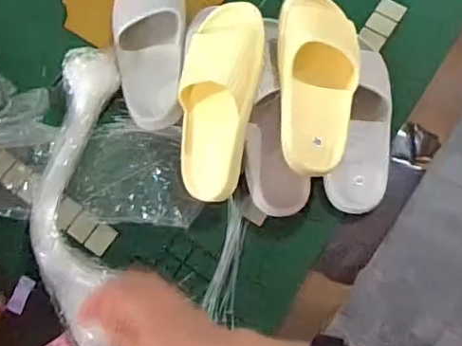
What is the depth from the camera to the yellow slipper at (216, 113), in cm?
69.4
